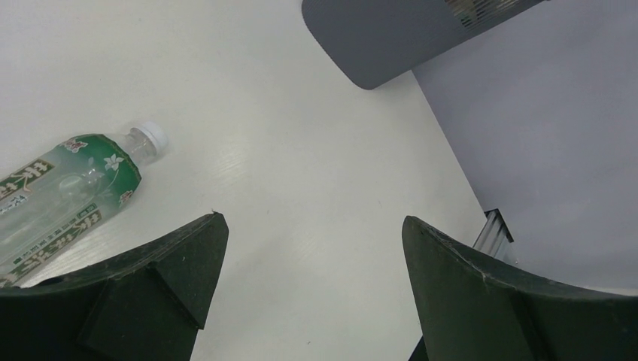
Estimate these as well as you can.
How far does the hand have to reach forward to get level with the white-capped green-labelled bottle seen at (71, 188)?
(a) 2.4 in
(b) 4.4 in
a

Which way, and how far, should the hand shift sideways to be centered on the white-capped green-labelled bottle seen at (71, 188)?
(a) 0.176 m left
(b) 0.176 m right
a

